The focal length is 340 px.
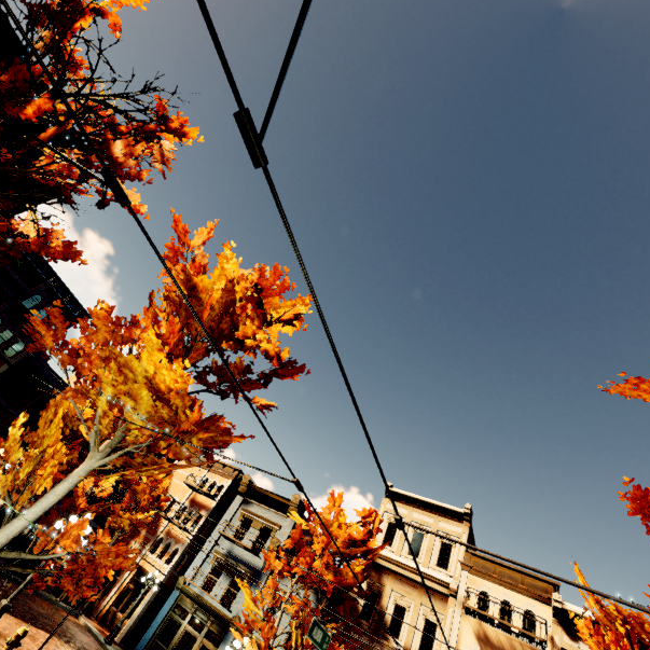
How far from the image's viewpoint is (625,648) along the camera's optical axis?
35.0 ft

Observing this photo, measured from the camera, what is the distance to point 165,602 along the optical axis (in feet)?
77.6

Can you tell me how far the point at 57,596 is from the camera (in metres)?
19.9

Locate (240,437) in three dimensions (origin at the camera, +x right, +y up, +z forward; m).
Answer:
(-2.12, -2.82, 8.67)

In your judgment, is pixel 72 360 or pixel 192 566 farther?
pixel 192 566

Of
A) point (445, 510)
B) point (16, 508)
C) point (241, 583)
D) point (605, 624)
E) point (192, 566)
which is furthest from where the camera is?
point (192, 566)

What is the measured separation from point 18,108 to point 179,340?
15.0ft

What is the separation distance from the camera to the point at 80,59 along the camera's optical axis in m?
7.20

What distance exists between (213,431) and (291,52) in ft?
26.2

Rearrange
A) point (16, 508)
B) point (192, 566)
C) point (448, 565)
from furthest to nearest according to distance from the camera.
point (192, 566) → point (448, 565) → point (16, 508)

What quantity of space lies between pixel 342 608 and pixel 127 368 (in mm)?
17717

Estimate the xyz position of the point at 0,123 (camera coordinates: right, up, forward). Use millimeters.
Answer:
(-5681, 3529, 5922)

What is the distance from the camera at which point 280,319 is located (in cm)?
908

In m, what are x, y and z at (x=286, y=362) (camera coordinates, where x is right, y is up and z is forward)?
(-1.00, -0.96, 8.82)

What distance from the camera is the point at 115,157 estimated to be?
5.84 meters

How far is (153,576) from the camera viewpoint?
21.1m

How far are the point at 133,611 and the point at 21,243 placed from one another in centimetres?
2706

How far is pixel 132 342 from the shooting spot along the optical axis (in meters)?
7.08

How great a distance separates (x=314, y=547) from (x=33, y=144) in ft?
60.1

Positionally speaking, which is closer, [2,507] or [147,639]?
[2,507]

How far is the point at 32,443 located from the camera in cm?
647

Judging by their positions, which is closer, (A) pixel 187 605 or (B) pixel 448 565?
(B) pixel 448 565

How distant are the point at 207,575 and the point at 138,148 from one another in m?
25.9
